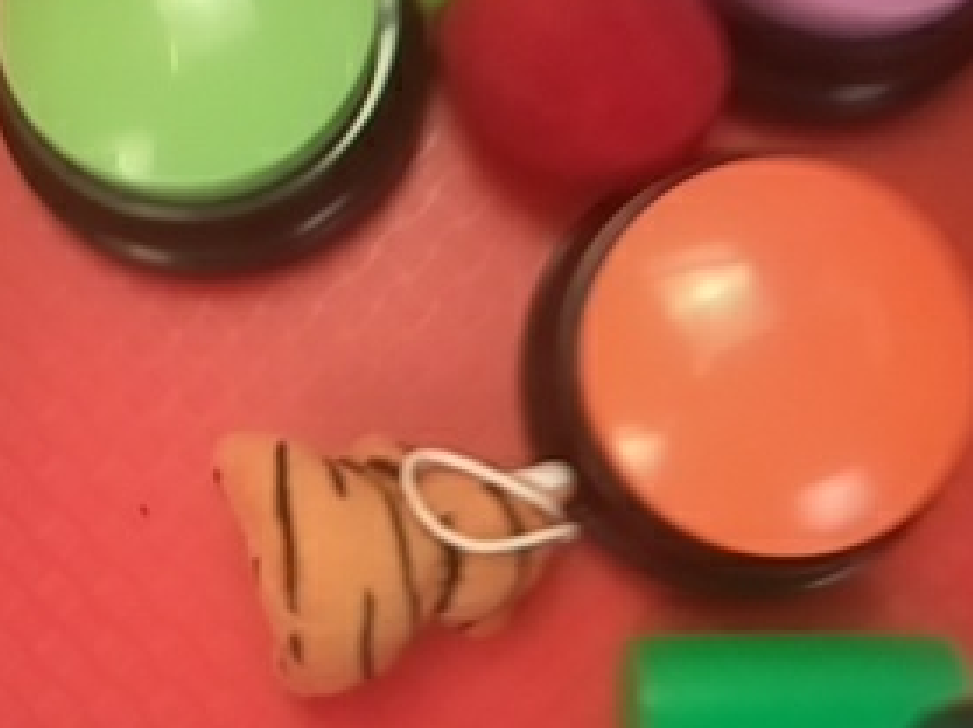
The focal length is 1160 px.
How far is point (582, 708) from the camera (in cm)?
22.9
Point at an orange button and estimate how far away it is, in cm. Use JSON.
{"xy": [782, 323], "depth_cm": 20.2}
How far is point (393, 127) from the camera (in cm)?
22.7
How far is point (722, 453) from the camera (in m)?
0.20
